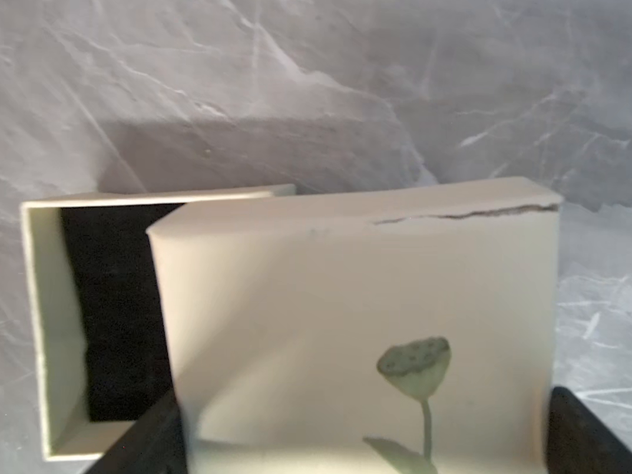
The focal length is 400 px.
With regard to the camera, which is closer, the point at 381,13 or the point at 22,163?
the point at 381,13

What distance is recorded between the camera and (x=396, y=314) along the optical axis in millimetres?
85

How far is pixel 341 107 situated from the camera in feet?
0.498

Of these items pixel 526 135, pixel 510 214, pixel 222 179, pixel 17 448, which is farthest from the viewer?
pixel 17 448

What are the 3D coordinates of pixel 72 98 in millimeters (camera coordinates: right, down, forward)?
(-97, -53, 170)

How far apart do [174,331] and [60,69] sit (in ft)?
0.437

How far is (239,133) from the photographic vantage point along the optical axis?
0.528 feet

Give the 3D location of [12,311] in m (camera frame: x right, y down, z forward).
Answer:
(-0.128, 0.028, 0.194)

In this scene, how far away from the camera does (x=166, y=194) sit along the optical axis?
0.165 m

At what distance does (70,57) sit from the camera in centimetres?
16.6

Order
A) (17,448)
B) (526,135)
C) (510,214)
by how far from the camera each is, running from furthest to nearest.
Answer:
(17,448) → (526,135) → (510,214)

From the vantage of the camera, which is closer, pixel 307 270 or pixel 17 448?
pixel 307 270

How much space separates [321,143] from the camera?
156 millimetres

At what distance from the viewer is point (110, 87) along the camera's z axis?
0.545 feet

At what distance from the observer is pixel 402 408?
0.090m

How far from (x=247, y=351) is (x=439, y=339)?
4.1 cm

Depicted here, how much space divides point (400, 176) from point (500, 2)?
0.238ft

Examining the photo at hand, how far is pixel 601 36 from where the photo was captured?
129 millimetres

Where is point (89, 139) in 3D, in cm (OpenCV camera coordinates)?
(-9.1, -3.8, 17.2)

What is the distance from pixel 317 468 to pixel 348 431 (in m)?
0.011

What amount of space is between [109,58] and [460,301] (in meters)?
0.160

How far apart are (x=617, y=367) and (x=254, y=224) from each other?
160mm

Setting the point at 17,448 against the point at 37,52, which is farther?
the point at 17,448
